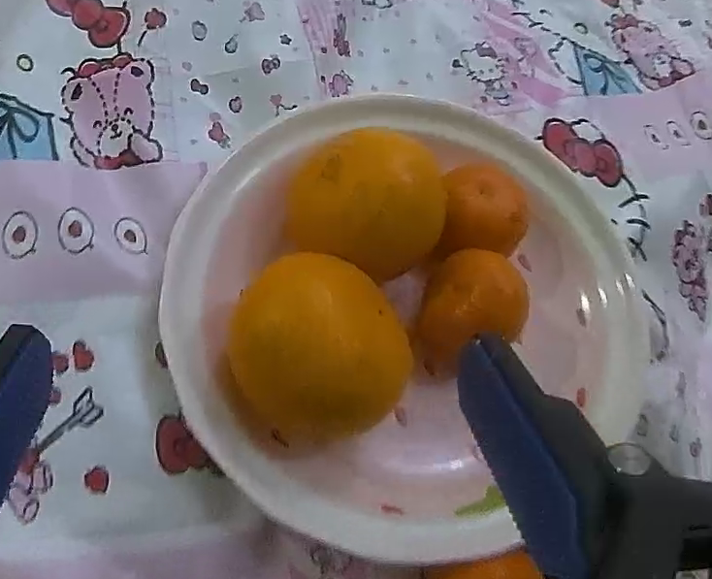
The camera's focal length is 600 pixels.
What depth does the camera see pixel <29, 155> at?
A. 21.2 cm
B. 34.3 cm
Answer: A.
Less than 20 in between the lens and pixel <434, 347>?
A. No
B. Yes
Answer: B.
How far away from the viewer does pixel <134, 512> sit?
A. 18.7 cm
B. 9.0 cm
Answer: A.
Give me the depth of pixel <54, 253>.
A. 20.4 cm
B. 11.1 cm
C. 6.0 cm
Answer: A.
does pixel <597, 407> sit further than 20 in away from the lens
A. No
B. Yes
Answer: A.
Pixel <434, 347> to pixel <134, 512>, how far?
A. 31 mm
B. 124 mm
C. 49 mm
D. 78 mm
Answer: B.
